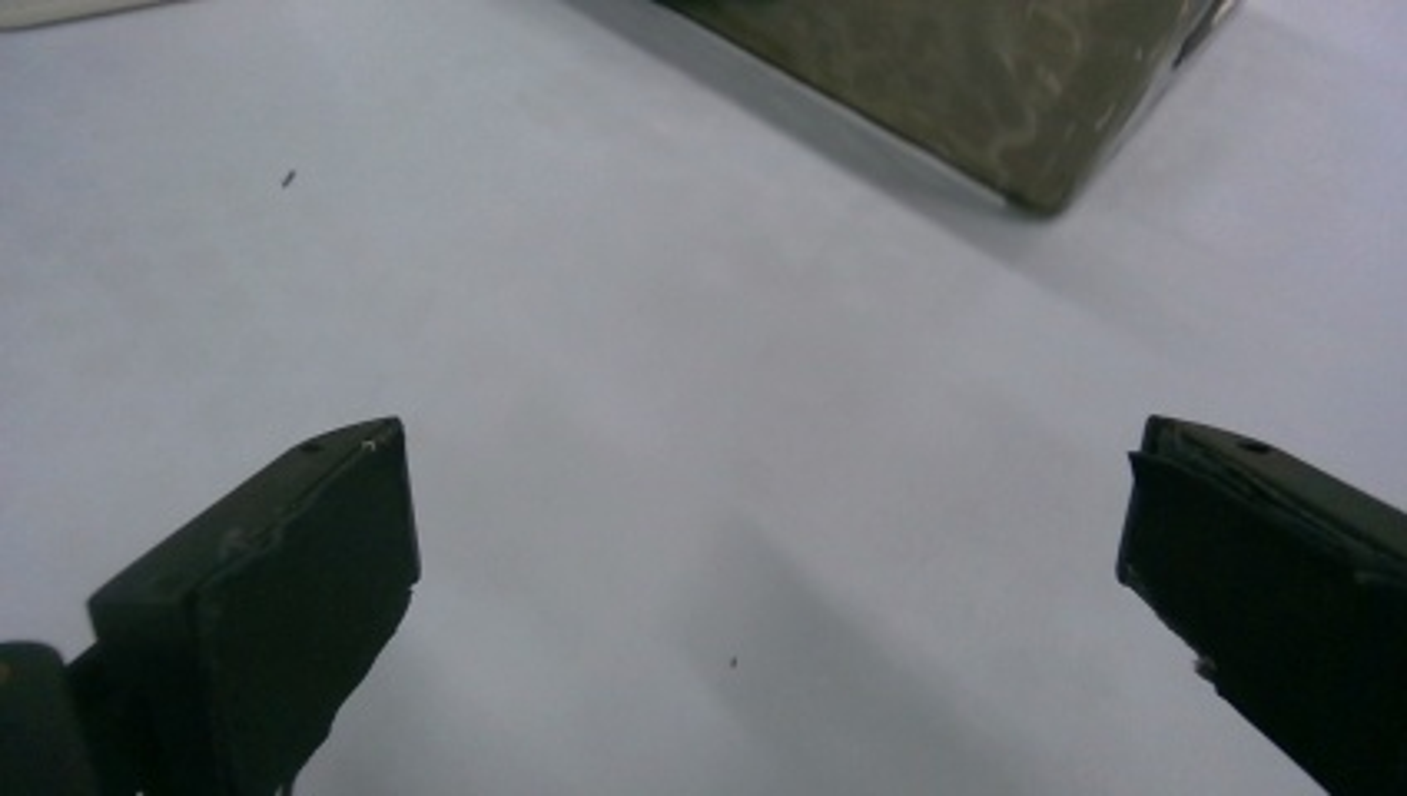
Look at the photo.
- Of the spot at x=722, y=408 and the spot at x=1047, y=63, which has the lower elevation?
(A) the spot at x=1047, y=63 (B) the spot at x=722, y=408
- B
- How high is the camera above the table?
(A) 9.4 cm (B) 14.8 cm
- B
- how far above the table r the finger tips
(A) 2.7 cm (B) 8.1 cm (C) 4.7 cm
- C
